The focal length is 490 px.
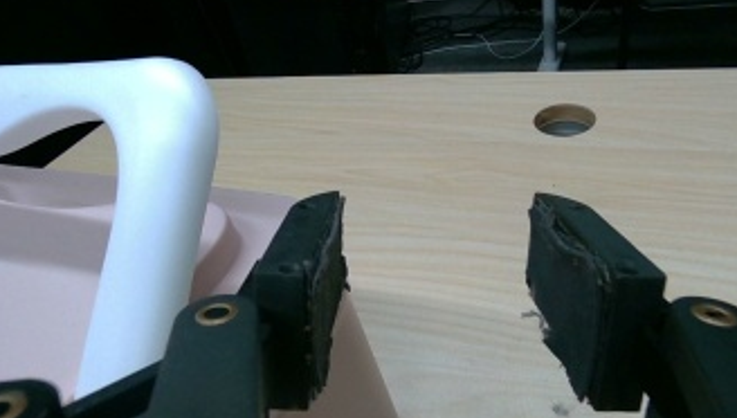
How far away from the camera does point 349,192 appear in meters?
0.398

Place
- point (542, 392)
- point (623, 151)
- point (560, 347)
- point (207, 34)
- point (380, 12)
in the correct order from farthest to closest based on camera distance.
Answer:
point (380, 12), point (207, 34), point (623, 151), point (542, 392), point (560, 347)

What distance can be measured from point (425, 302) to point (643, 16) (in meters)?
1.039

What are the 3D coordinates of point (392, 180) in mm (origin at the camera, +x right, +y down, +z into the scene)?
(20, -23, 394)

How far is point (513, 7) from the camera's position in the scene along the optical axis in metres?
2.005

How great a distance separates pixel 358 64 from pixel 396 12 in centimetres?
35.1

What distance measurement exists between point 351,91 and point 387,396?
15.22 inches

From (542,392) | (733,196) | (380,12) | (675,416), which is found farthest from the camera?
(380,12)

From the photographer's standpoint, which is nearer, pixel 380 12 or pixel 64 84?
pixel 64 84

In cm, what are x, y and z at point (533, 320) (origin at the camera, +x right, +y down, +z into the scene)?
(9.3, 6.2, 26.9)

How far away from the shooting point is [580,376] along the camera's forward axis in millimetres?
77

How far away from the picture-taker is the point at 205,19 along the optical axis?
1.509 metres

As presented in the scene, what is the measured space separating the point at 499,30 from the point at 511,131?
1.754 meters

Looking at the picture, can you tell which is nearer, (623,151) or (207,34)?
(623,151)

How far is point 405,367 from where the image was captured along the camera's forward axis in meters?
0.269

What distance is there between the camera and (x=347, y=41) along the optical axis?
5.771ft

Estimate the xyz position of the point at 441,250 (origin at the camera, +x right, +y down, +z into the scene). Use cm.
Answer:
(4.9, 2.8, 32.6)

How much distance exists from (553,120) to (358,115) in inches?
7.31

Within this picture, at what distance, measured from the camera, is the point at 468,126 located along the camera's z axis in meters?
0.425

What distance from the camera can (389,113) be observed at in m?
0.476

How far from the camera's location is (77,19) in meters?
1.314

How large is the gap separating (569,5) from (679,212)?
1645 millimetres

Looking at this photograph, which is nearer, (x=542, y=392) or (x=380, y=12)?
(x=542, y=392)
